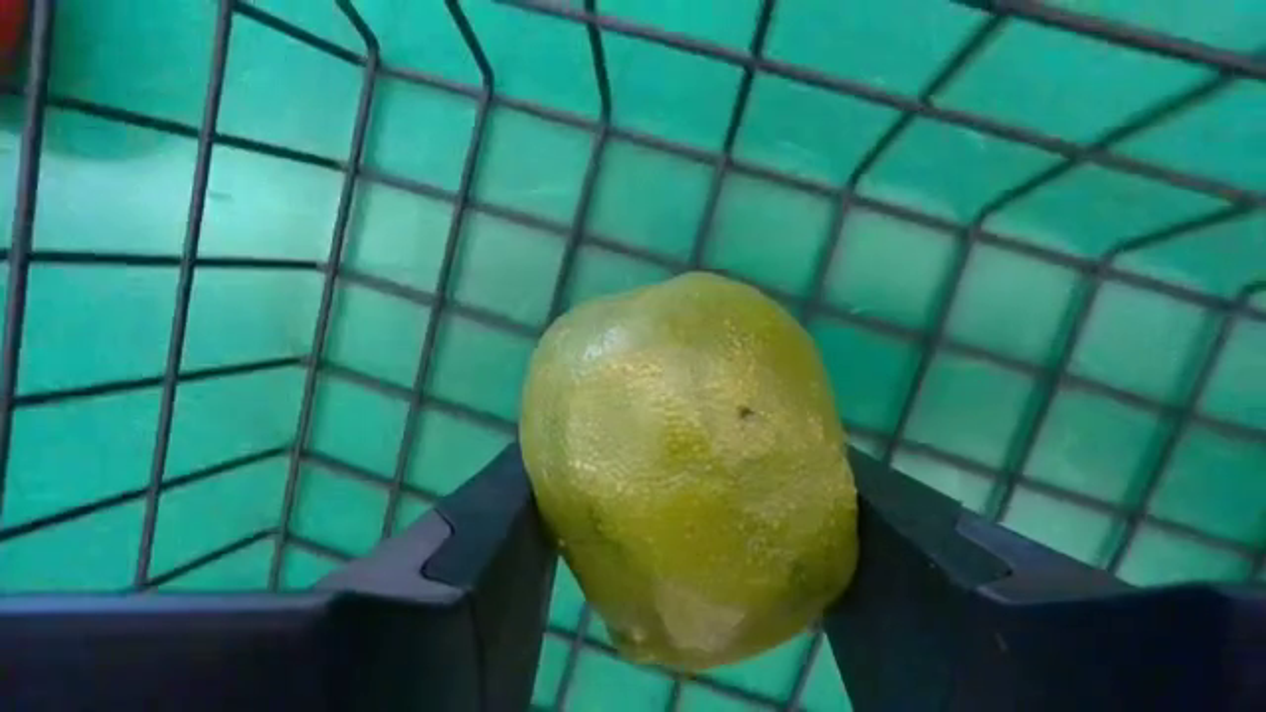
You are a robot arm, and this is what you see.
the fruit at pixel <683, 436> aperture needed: 0.039 metres
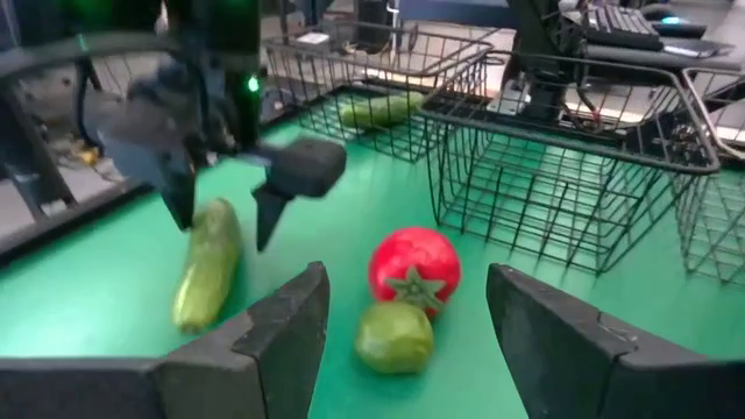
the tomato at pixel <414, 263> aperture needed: 0.065 metres
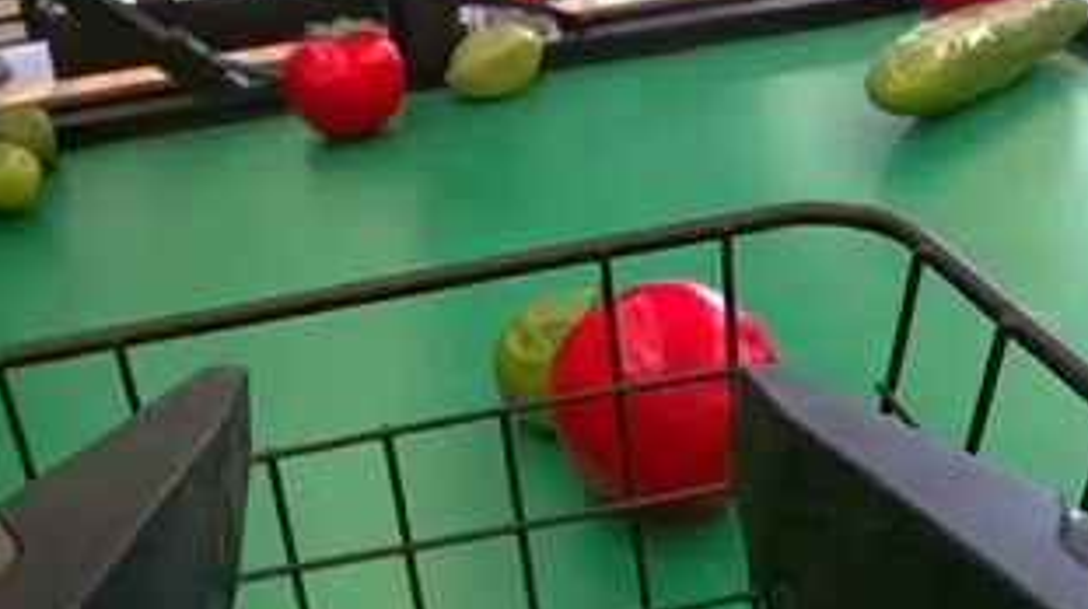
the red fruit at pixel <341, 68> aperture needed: 0.069 metres
